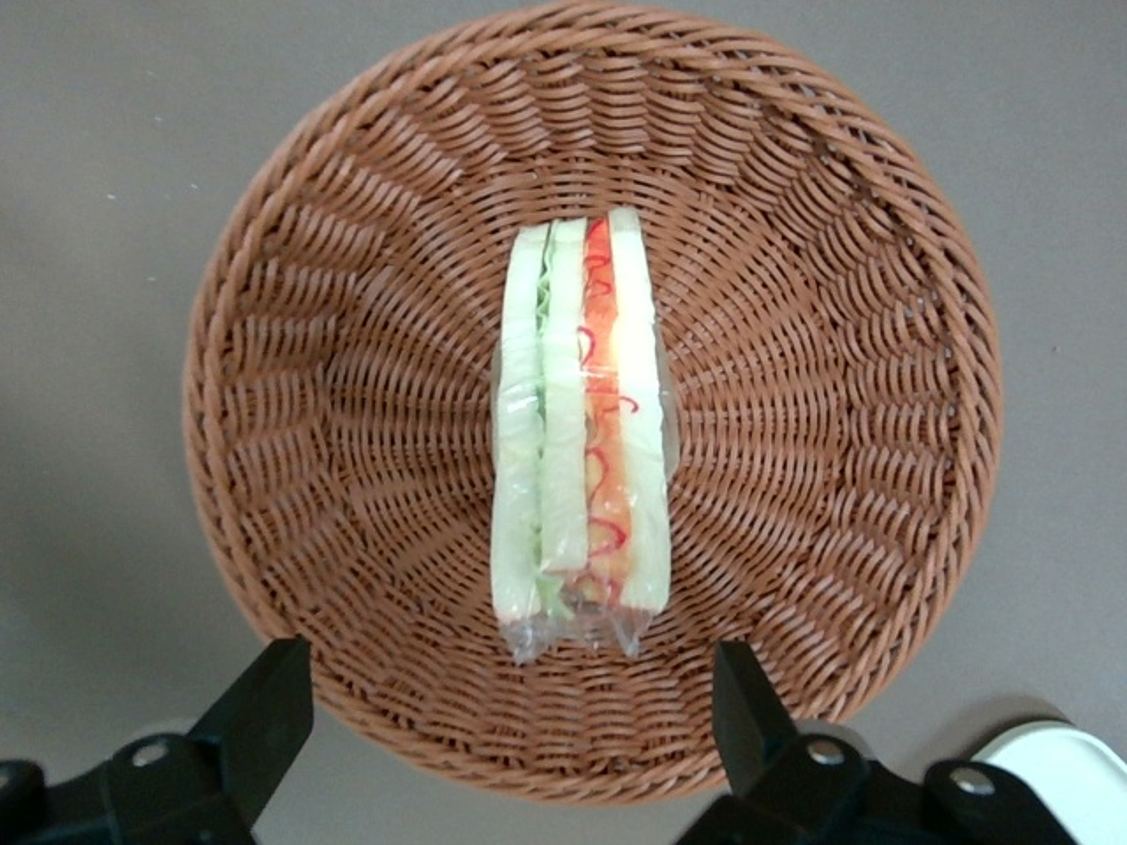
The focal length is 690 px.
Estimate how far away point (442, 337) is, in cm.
28.0
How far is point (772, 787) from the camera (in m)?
0.10
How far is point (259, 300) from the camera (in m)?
0.25
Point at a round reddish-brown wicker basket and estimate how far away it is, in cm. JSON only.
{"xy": [828, 324], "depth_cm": 27.5}
